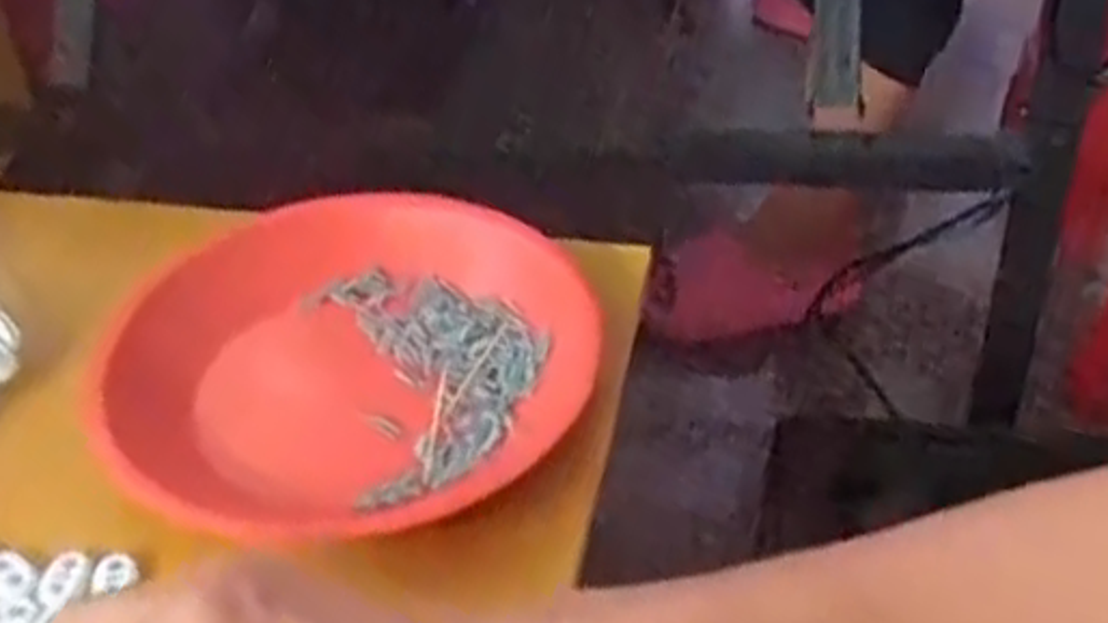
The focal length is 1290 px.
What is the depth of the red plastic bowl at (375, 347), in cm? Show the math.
Edge pixels: (90, 380), (600, 353)
Physical span ≈ 21.0 cm
Span in the image = √((600 - 90)² + (380 - 353)²) = 511 px
Depth = focal length × physical span / span in the image = 1290 × 21.0 / 511 = 53.0 cm
